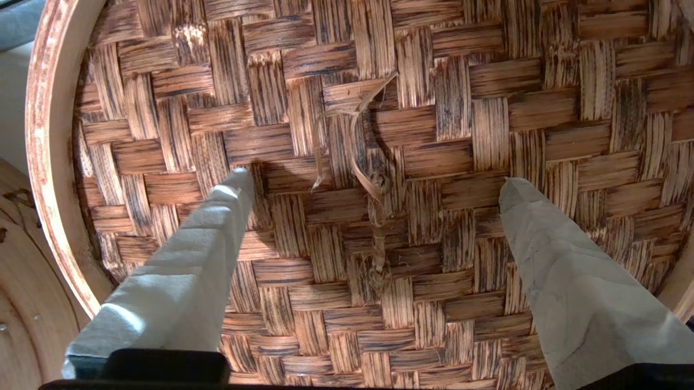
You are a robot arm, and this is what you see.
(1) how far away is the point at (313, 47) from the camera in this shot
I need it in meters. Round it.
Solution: Approximately 0.13 meters.
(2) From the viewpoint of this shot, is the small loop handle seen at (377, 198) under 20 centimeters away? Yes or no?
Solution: Yes
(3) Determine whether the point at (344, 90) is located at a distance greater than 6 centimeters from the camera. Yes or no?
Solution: Yes
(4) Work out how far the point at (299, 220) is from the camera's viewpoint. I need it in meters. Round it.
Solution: About 0.15 meters from the camera.
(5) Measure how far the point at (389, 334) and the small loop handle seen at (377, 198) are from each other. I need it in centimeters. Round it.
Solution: Roughly 7 centimeters.
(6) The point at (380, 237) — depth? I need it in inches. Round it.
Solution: Close to 6 inches.
